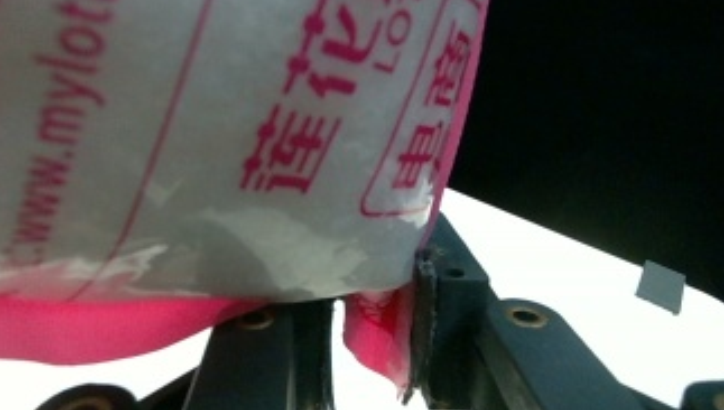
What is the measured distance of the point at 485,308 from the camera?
0.248 feet

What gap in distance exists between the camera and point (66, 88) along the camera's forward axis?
3.8cm

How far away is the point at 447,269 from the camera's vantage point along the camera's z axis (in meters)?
0.08

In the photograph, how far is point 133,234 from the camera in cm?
5.0

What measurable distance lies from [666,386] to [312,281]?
0.20m

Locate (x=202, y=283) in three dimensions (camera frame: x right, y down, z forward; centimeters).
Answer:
(-2.0, 1.0, 6.0)

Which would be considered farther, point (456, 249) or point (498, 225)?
point (498, 225)

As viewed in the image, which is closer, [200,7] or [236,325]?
[200,7]

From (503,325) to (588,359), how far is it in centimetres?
1.1

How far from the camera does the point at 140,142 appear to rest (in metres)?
0.04

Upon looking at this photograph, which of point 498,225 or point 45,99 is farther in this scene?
point 498,225

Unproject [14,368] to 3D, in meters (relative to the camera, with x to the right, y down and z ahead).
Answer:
(-0.114, 0.054, 0.149)

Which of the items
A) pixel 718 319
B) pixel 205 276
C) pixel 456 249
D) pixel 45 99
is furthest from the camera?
pixel 718 319

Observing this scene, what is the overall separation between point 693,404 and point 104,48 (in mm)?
73

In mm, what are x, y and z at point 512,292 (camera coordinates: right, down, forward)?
(72, 42, 243)

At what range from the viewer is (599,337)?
22.5 centimetres

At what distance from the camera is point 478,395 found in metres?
0.08

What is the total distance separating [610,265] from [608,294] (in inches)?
1.19

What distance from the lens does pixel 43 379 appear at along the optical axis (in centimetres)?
14.7

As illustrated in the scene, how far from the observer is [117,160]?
4.4 cm

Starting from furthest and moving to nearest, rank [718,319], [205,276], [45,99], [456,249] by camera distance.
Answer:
[718,319], [456,249], [205,276], [45,99]

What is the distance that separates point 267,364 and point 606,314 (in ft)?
0.74

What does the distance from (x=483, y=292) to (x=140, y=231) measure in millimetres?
50
